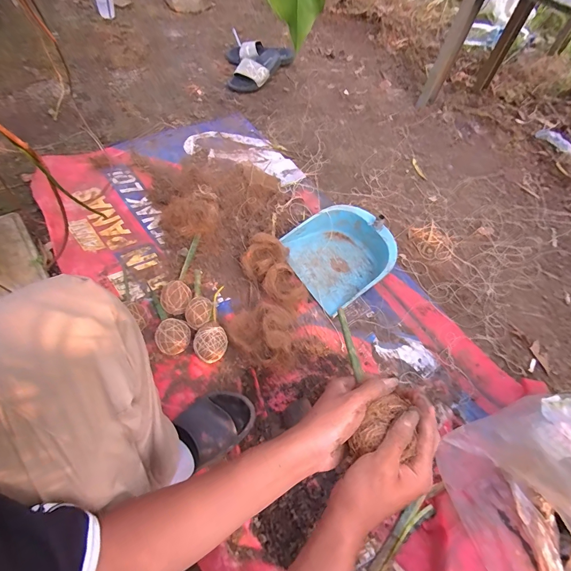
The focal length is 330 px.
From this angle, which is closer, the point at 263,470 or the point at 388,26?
the point at 263,470

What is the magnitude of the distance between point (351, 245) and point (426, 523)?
2.092 feet

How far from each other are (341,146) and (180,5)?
1224 millimetres

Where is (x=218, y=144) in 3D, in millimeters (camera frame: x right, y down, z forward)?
(-223, -470, 1102)

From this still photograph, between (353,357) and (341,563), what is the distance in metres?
0.183

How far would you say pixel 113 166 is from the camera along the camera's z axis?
3.308 ft

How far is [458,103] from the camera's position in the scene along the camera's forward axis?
4.629 feet

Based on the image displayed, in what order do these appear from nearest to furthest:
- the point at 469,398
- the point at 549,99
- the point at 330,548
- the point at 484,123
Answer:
the point at 330,548 < the point at 469,398 < the point at 484,123 < the point at 549,99

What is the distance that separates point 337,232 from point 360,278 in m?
0.152

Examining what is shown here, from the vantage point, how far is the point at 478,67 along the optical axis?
64.18 inches

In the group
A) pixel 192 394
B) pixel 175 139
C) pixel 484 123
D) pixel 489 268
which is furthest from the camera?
pixel 484 123

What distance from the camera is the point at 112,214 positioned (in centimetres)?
90.3

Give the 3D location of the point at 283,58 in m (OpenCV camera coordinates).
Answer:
(-0.008, -0.984, 1.432)

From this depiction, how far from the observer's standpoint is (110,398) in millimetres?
291

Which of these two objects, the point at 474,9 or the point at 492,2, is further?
the point at 492,2

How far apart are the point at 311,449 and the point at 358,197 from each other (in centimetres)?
87.3

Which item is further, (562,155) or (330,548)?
(562,155)

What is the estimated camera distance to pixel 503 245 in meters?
0.979

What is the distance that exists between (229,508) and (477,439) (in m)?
0.471

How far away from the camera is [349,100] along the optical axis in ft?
4.530

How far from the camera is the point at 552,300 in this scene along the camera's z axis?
899 mm

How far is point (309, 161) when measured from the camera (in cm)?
110.9

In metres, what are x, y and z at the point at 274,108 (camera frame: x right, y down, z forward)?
(-0.043, -0.689, 1.287)
